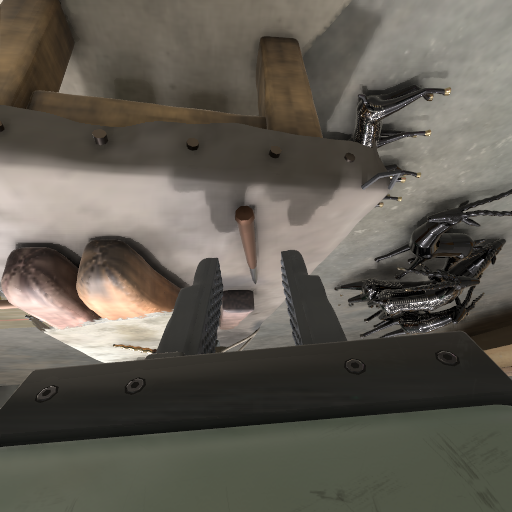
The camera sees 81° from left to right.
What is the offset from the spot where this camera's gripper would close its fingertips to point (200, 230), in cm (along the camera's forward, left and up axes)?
(1.9, 3.1, 2.3)

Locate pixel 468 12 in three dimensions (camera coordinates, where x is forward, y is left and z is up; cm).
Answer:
(25.8, -18.3, 21.0)

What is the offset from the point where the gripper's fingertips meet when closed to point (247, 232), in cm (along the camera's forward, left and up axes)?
(0.8, 0.2, 2.1)

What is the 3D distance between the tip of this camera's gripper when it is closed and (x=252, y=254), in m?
0.04

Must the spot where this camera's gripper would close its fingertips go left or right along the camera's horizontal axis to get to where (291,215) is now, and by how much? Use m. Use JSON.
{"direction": "right", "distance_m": 0.023}

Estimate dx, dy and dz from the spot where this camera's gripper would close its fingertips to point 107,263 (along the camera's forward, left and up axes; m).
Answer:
(0.007, 0.082, 0.003)

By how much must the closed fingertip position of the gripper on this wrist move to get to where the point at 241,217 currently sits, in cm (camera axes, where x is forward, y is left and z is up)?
(-0.4, 0.5, 2.8)

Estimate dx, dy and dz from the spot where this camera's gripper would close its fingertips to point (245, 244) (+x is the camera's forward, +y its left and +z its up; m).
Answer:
(0.022, 0.004, 0.015)

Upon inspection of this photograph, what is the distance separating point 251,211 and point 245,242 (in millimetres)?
27

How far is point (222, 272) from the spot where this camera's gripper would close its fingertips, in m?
0.08

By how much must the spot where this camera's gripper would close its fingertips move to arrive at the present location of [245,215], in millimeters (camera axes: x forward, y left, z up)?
(-4, 3, 29)

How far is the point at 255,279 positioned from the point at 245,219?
0.315 feet

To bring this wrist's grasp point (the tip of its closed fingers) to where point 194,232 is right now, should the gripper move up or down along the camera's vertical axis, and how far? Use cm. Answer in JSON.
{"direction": "up", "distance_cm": 2.2}

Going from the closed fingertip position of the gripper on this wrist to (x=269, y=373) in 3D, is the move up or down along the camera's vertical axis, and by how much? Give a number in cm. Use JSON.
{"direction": "down", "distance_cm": 1.9}

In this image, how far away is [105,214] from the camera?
6.37 inches

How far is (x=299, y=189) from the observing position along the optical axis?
0.15 m

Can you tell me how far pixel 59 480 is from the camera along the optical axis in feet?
0.17

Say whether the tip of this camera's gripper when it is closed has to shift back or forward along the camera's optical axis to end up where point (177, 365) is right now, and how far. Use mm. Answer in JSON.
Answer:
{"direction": "back", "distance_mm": 90}

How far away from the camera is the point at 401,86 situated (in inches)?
12.40
